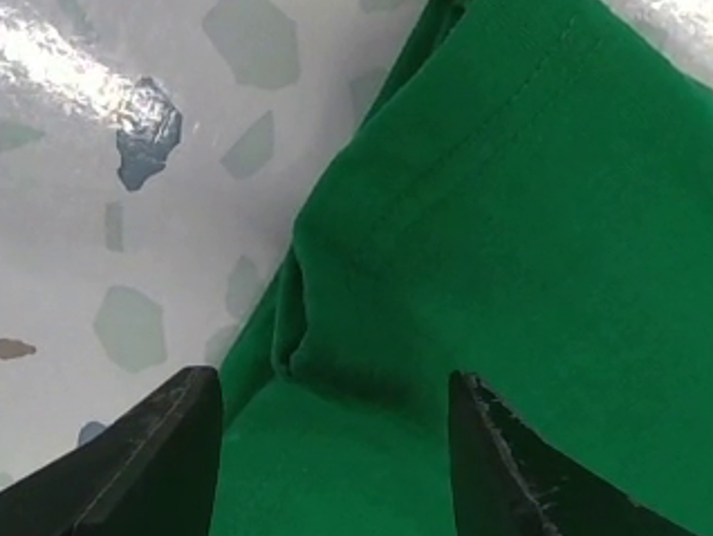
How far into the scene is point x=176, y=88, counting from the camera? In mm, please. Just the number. 163
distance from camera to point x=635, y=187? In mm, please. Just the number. 166
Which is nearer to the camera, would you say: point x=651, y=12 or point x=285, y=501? point x=651, y=12
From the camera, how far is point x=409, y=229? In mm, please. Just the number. 170
